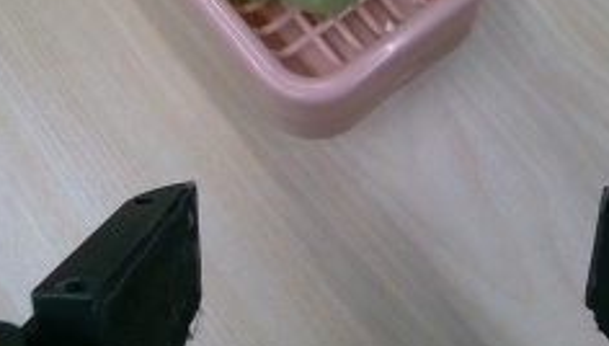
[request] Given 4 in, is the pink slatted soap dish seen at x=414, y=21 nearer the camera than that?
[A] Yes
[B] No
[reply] [B]
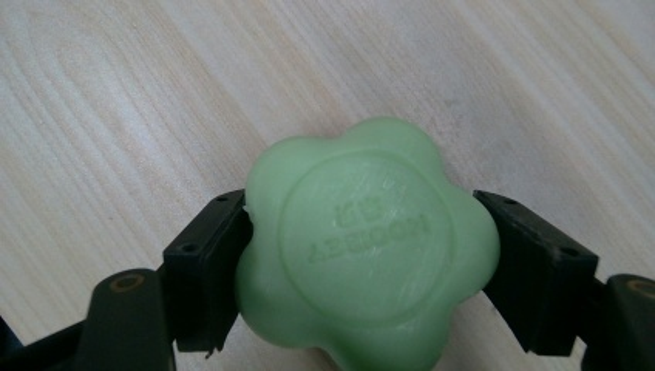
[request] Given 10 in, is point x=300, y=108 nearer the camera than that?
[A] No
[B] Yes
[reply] [B]
